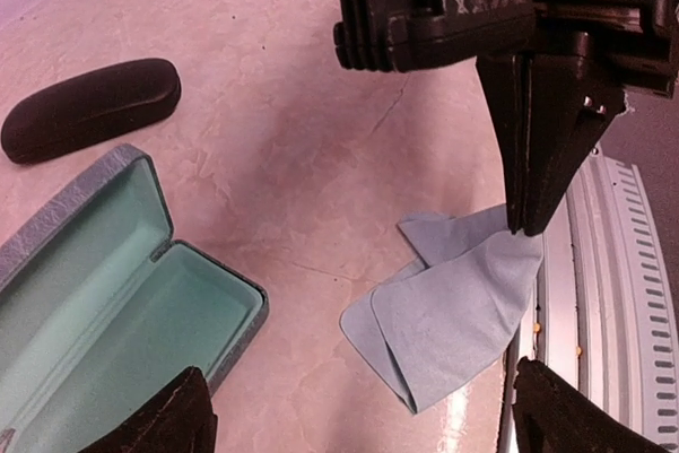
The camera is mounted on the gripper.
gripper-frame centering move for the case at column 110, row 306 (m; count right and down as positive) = (-0.127, 0.040)
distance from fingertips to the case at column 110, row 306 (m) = 0.148
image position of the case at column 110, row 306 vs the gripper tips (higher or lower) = higher
